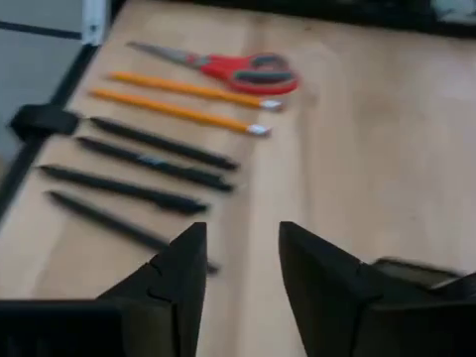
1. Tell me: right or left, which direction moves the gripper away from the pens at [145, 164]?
Right
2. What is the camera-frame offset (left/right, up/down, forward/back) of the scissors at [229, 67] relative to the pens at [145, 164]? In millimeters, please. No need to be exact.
73 millimeters right, 101 millimeters up, 63 millimeters forward
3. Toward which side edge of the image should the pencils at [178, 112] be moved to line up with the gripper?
Right
